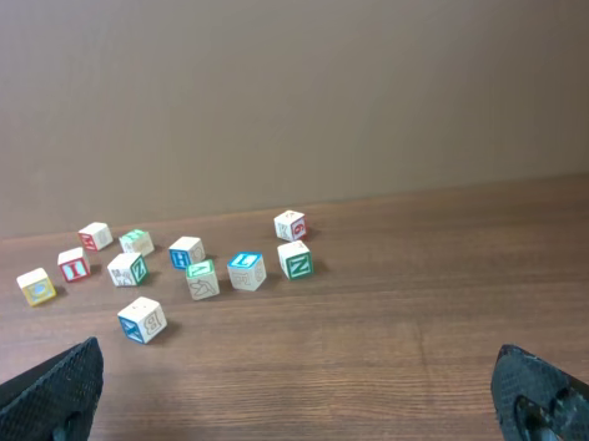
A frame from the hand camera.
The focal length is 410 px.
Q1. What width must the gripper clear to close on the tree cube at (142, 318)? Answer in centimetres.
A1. 4.3

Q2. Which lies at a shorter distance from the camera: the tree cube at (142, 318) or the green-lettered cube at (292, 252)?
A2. tree cube

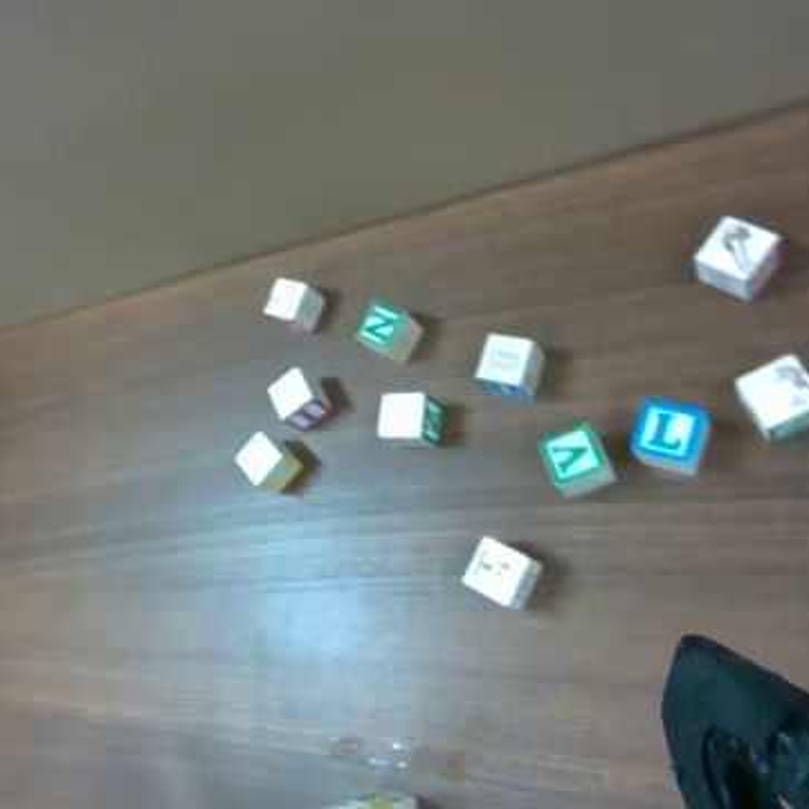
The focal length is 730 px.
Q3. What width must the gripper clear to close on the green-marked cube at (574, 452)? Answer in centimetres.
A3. 3.2

